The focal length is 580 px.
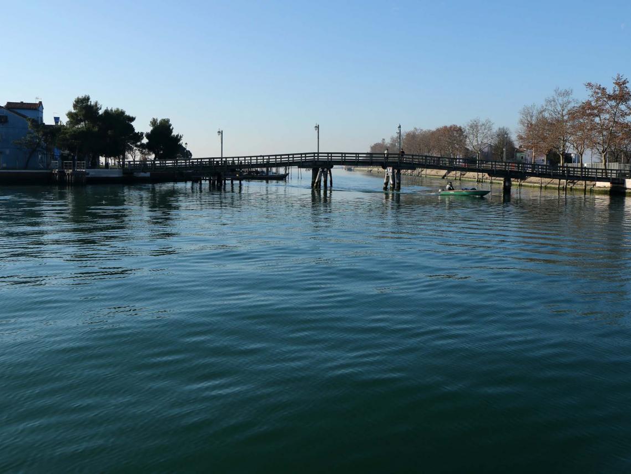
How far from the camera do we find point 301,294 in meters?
14.0

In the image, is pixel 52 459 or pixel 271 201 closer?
pixel 52 459

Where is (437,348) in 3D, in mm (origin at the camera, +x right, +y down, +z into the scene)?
(2114, 1941, 9995)

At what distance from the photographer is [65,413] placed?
7.32 meters

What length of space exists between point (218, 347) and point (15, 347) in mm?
3517

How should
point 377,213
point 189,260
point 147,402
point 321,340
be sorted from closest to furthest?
point 147,402 → point 321,340 → point 189,260 → point 377,213

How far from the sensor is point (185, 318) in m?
11.9

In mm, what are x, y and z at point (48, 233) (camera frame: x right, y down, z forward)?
(-12180, -151, 26327)

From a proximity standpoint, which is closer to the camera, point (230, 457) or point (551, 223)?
point (230, 457)

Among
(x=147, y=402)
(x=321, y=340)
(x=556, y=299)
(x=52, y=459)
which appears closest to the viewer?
(x=52, y=459)

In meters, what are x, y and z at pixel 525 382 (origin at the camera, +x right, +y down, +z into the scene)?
(3.13, 2.16, 8.54)

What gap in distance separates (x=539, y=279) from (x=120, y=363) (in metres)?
11.8

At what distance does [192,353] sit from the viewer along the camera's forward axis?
9.61m

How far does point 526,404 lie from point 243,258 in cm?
1306

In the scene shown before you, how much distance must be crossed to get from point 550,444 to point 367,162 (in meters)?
60.1

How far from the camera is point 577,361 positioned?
375 inches

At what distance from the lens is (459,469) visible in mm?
6115

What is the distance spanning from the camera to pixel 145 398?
7.78 meters

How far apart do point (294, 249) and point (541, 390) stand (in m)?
14.3

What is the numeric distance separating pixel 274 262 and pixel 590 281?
950 centimetres

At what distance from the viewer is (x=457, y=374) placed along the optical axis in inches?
347

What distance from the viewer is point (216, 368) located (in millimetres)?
8955

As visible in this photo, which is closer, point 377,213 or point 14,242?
point 14,242
